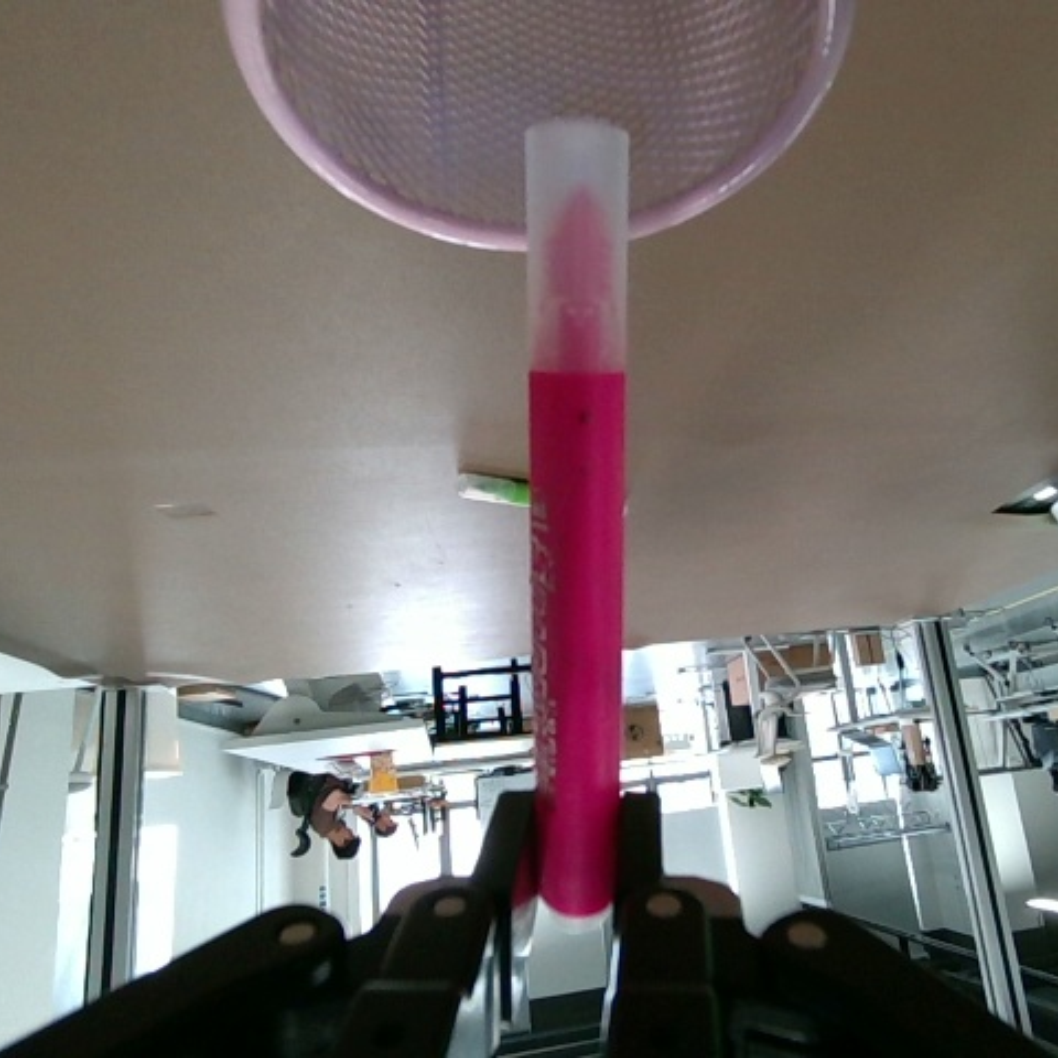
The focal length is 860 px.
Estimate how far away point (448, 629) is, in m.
0.980
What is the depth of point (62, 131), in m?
0.246
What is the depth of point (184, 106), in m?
0.242
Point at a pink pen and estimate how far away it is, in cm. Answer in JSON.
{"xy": [578, 159], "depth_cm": 11.2}
